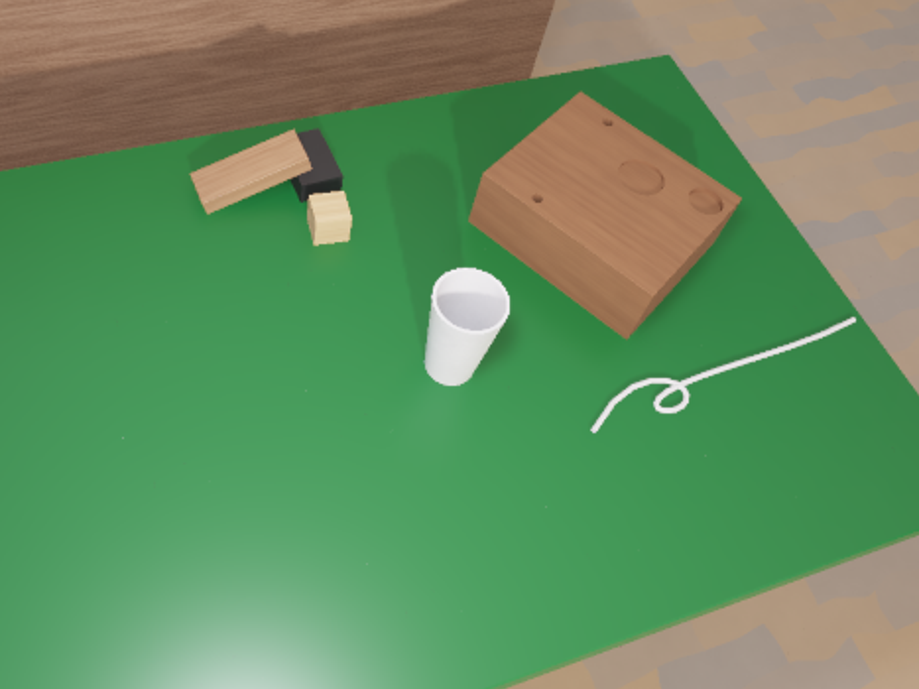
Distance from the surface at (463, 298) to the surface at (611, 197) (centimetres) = 20.2
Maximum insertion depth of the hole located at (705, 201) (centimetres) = 0.8
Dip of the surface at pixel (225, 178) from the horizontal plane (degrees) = 16
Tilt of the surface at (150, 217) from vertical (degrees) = 90
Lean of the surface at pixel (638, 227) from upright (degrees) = 90
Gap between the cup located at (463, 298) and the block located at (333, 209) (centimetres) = 14.3
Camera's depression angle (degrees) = 57
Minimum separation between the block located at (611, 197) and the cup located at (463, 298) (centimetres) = 11.9
